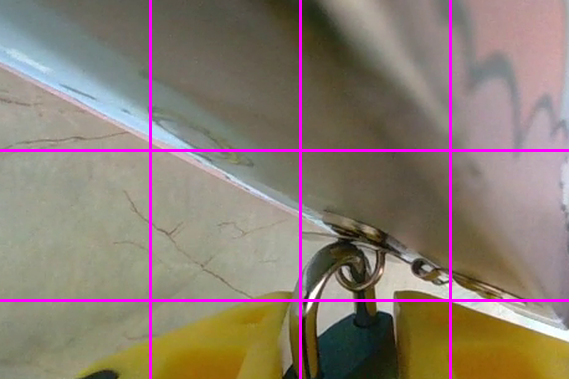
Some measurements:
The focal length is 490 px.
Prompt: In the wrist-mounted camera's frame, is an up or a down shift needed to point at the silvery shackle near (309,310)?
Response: Up

